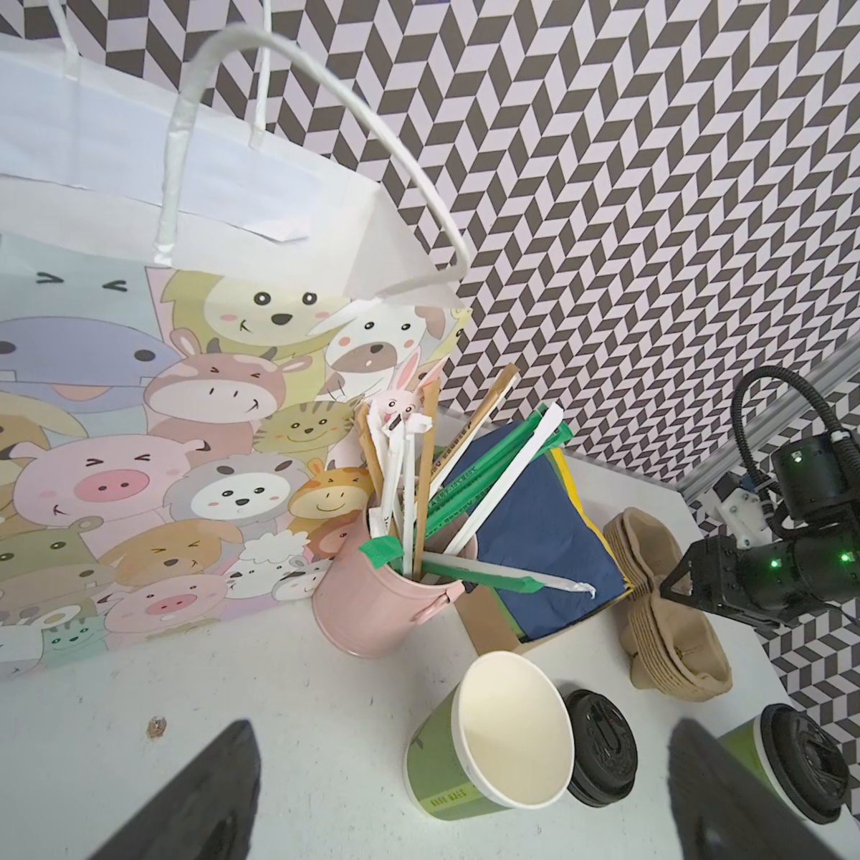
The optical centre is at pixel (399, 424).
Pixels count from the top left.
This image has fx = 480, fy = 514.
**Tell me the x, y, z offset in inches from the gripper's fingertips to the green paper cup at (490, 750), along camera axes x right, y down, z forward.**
[1.2, 5.3, 9.2]

